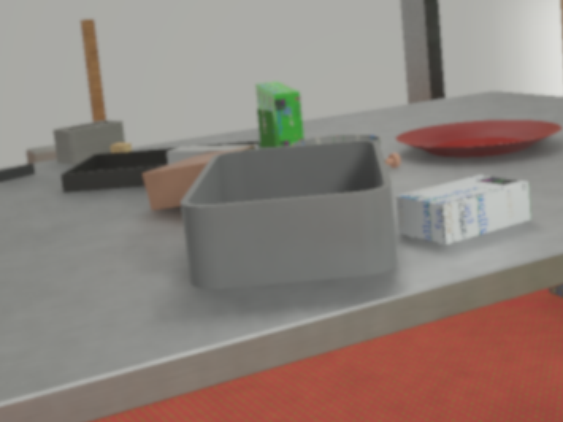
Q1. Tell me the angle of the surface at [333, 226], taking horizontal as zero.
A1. 90 deg

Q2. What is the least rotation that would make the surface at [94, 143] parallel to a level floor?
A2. 90 deg

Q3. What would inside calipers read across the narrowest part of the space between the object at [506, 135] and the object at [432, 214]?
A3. 27.1 centimetres

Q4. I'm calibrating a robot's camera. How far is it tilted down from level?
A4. 12 deg

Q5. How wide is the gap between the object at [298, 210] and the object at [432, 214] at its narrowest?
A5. 0.7 centimetres

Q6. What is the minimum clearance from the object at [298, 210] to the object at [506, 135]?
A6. 22.1 centimetres

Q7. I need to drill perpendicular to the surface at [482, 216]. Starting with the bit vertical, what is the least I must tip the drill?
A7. 90 deg

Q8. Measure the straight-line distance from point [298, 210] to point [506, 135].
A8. 69.6 centimetres

